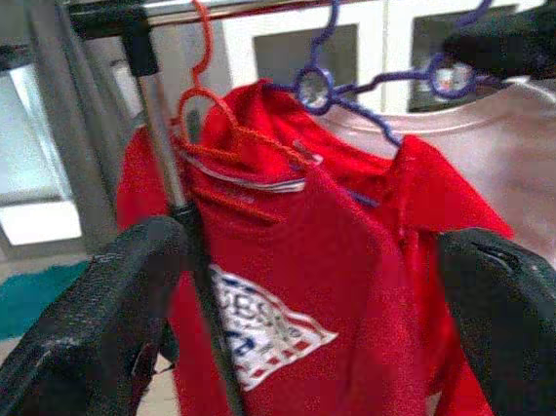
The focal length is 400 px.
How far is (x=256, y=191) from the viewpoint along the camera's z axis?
323 mm

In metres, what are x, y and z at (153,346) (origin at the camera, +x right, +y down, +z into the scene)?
(-0.023, 0.025, 0.073)

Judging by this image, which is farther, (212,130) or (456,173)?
(212,130)

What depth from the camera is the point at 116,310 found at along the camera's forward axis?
6.6cm

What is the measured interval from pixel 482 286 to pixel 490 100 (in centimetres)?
27.0

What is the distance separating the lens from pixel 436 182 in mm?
261

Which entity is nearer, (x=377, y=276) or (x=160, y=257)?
(x=160, y=257)

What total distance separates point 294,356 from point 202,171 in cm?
19.9

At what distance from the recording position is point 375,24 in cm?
84.7

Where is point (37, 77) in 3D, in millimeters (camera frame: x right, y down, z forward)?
(-634, -345, 1040)

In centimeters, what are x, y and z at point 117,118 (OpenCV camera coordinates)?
(-44.7, -25.0, 110.3)

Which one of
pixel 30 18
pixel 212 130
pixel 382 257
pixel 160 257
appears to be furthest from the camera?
pixel 30 18

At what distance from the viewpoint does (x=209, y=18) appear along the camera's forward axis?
285 millimetres

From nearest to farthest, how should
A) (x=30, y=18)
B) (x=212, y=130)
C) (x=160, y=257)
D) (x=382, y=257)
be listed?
1. (x=160, y=257)
2. (x=382, y=257)
3. (x=212, y=130)
4. (x=30, y=18)

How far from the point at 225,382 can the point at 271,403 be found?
0.194 feet

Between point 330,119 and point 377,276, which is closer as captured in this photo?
point 377,276

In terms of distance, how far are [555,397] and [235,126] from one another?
274 millimetres

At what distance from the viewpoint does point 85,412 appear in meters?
0.062

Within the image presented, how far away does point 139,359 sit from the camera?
0.070m

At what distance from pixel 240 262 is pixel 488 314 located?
0.301 meters

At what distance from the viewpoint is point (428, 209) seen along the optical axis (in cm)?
26.7

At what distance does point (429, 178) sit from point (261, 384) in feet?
1.031

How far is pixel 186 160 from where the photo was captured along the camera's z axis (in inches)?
13.80
